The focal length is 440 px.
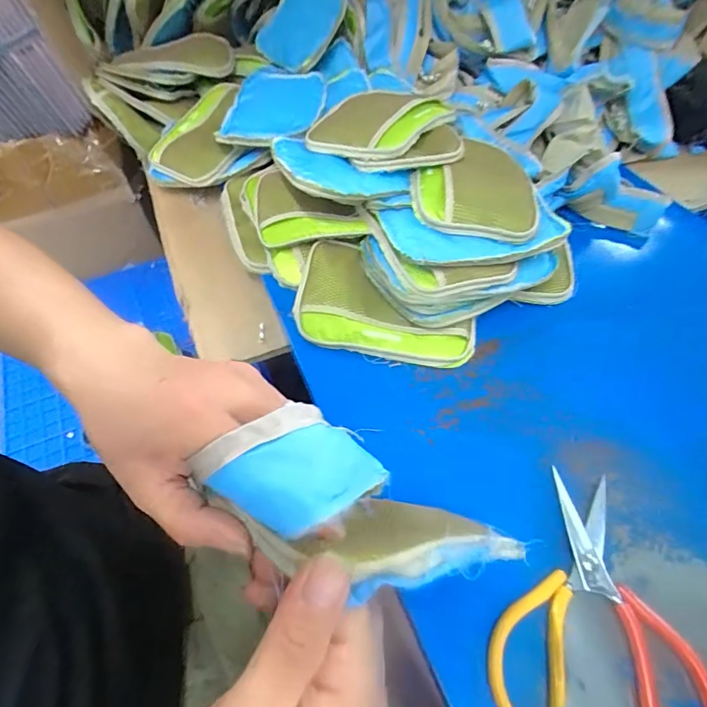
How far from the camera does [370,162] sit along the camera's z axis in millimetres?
470

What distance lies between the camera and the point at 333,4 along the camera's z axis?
686 mm

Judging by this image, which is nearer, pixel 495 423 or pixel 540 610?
pixel 540 610

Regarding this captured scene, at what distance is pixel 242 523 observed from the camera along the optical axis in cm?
21.0

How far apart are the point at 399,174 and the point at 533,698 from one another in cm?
47.1

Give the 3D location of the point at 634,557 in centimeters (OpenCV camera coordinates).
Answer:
(22.4, 16.3, 34.7)

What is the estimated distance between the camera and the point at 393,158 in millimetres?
461

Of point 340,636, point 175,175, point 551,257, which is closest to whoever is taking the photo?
point 340,636

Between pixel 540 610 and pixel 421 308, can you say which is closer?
pixel 540 610

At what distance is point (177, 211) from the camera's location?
0.626 metres

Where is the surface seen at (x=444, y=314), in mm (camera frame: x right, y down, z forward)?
(92, -40, 443)

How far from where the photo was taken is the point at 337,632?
168 mm

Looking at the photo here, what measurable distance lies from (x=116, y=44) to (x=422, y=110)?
585mm

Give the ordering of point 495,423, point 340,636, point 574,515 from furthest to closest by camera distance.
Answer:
1. point 495,423
2. point 574,515
3. point 340,636

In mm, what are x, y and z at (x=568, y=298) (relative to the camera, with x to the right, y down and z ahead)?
(247, -63, 500)

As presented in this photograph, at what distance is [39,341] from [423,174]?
15.47 inches

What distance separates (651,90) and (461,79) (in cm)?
31.2

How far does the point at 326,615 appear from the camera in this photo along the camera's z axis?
0.163m

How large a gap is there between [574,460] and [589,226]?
0.353 meters

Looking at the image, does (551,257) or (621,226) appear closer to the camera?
(551,257)

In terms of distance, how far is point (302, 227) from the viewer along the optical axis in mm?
479

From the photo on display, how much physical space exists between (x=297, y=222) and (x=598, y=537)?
41.3 cm

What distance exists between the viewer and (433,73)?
656 millimetres
